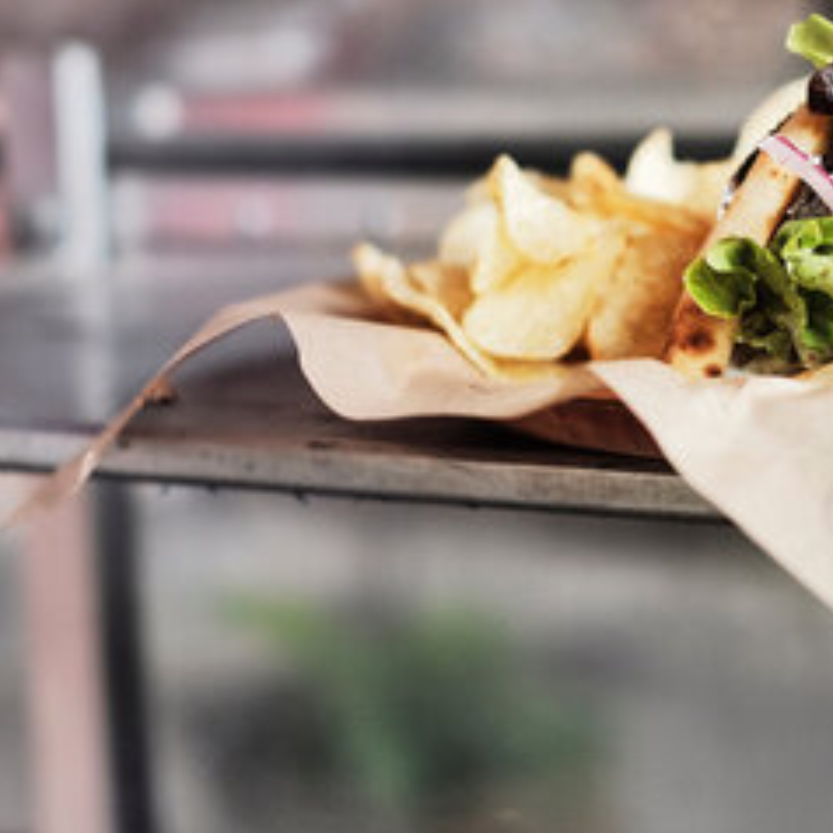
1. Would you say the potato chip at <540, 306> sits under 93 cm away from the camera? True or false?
true
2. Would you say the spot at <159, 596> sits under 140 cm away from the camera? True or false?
true
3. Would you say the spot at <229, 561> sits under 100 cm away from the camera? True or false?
true
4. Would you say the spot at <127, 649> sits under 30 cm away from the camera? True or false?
false
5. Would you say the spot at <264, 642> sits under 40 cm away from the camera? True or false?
false
